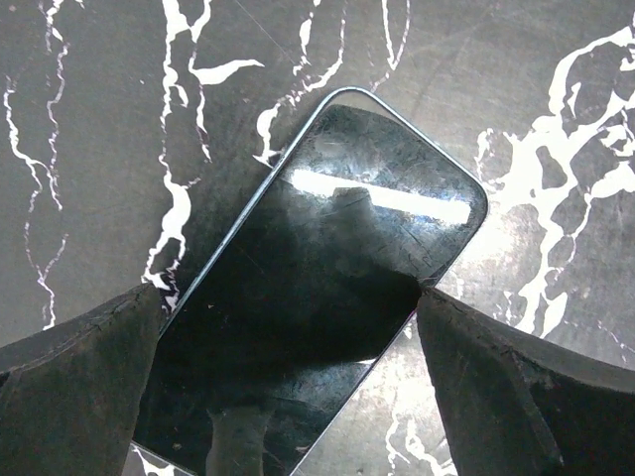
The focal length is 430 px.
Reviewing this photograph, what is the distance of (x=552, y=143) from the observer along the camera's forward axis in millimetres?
157

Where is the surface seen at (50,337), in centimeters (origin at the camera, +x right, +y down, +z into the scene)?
(-5.9, 2.2, 9.1)

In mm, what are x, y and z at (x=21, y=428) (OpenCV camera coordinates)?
(-51, 33, 70)

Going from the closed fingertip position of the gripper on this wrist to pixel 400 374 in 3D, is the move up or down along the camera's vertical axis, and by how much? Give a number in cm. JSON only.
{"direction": "down", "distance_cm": 3.3}

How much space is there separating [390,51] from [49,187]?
0.13 m

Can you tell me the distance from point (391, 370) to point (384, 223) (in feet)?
0.19

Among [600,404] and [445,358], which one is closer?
[600,404]

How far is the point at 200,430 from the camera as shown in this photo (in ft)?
0.50

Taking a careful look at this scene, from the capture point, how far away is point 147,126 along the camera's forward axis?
142 millimetres

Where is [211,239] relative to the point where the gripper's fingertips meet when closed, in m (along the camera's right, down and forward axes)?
(-0.027, -0.019, 0.001)

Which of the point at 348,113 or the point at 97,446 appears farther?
the point at 348,113

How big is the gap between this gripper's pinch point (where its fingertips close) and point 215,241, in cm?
3.1

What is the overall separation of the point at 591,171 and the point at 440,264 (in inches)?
2.62

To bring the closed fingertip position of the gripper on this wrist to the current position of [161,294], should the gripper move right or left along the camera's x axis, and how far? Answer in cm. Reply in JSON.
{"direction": "left", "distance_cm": 4.6}

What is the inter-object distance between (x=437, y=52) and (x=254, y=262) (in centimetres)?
9.5

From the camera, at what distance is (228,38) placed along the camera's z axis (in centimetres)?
14.1

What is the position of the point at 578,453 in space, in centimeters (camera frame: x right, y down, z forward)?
(4.0, 3.3, 6.7)

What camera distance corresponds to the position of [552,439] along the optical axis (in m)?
0.07

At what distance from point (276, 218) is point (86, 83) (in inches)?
3.06

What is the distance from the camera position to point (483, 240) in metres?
0.16

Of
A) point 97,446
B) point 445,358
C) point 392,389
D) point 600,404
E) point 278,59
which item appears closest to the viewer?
point 600,404

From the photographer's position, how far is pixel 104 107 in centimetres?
14.0

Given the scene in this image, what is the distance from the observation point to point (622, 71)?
0.510ft

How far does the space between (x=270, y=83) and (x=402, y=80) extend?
4.5cm

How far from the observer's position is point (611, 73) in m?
0.15

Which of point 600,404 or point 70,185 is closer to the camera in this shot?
point 600,404

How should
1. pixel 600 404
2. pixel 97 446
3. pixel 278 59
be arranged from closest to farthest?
1. pixel 600 404
2. pixel 97 446
3. pixel 278 59
